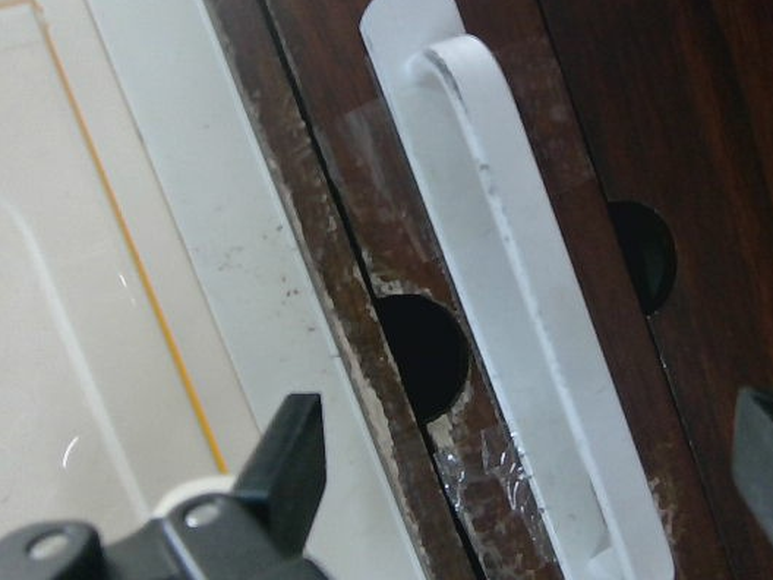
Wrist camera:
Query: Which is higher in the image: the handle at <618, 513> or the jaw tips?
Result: In the image, the jaw tips appear higher than the handle at <618, 513>.
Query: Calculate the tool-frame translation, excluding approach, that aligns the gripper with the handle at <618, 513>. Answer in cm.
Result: The gripper should go 2.4 centimetres to the right and 3.7 centimetres down.
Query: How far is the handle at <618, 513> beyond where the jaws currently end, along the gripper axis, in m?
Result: The handle at <618, 513> is 0.008 metres ahead.
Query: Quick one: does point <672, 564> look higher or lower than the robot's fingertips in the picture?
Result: In the picture, point <672, 564> appears lower than the robot's fingertips.
